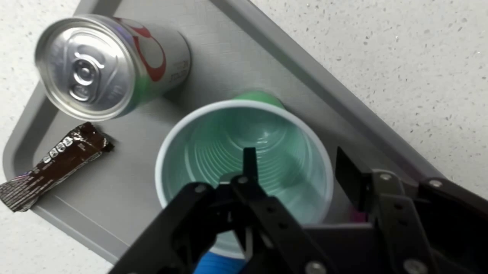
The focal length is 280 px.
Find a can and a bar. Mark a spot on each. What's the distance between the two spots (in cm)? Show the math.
Can: pixel (118, 68), depth ≈ 14.3 cm
Bar: pixel (57, 164), depth ≈ 25.9 cm
Offset in the image plane ≈ 12.5 cm
Depth offset = 25.9 - 14.3 = 11.6 cm
Distance = √(offset in the image plane² + depth offset²) = √(12.5² + 11.6²) = 17.1 cm
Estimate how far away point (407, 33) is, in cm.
22.2
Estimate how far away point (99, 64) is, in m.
0.142
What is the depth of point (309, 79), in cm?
23.7
